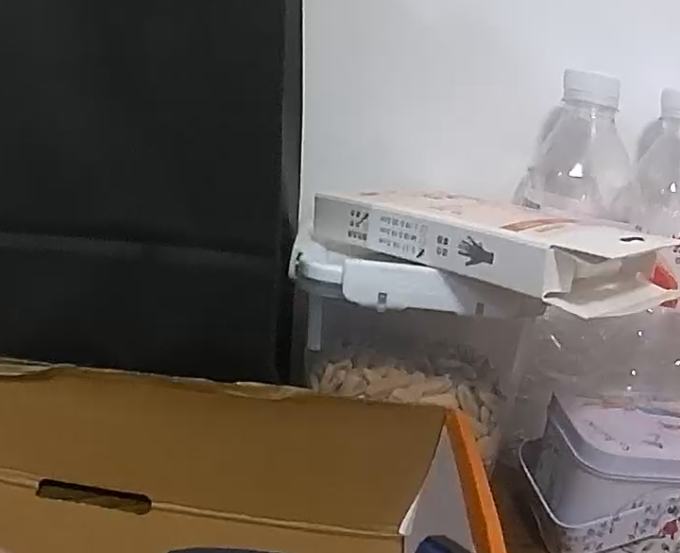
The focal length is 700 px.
Measured from the camera, the point at (x=251, y=415) is 0.300 m away.
The depth of the point at (x=109, y=42) is 0.283 m.
From where the picture was taken, the point at (x=535, y=349) is about 0.346 m away.
